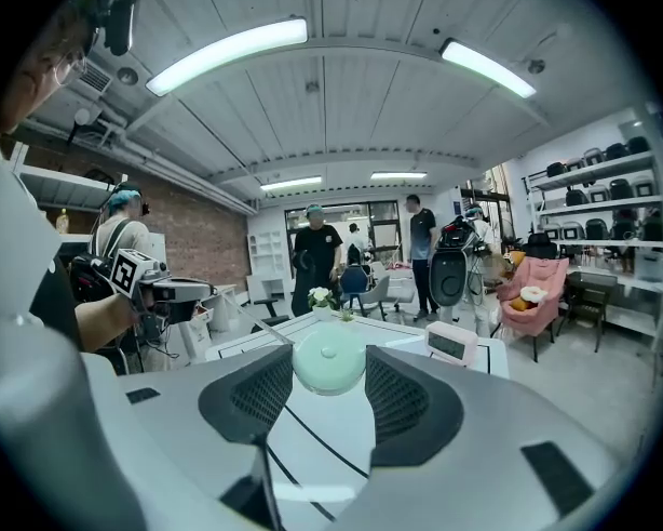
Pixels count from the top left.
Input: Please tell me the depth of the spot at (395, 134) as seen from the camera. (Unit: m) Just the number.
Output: 2.13
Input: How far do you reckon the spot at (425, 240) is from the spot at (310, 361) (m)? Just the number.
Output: 2.44
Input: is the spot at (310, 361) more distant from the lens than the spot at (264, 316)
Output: no
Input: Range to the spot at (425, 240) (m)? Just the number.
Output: 2.10
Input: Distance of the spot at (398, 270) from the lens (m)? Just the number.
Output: 4.17
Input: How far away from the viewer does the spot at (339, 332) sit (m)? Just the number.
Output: 0.12
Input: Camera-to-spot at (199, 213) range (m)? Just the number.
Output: 2.49
